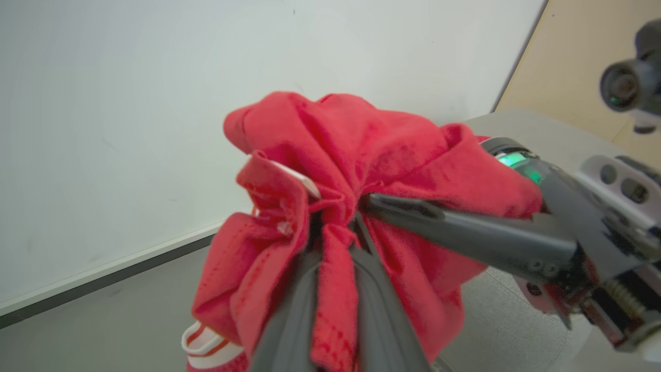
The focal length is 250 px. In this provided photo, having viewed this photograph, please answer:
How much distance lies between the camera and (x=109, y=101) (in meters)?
0.437

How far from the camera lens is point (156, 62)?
45.0cm

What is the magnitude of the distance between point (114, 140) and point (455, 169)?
1.997 feet

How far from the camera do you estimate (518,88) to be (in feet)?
4.173

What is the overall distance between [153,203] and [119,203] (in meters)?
0.068

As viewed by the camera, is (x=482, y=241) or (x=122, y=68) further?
(x=122, y=68)

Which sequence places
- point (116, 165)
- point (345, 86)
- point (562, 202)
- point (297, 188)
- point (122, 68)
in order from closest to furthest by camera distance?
point (297, 188) < point (562, 202) < point (122, 68) < point (116, 165) < point (345, 86)

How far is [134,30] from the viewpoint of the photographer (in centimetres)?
40.6

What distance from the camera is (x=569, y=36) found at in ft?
3.343

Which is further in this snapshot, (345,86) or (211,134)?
(345,86)

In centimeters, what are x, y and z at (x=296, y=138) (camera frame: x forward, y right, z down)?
(9.1, -1.2, -2.1)

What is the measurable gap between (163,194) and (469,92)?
139.5 cm

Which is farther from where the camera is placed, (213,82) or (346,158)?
(213,82)

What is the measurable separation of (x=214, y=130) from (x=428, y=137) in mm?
589

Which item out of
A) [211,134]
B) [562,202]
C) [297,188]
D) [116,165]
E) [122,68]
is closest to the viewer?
[297,188]

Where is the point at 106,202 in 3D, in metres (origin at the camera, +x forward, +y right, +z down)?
(0.524, -0.483, 0.011)

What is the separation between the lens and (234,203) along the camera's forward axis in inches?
29.26

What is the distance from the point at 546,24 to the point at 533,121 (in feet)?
2.206

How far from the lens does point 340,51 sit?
0.679 meters

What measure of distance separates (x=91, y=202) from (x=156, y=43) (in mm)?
348

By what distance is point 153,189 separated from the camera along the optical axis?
0.574 meters

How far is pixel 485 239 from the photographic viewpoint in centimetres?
10.0

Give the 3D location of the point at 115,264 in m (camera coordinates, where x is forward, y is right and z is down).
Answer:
(0.605, -0.537, 0.167)
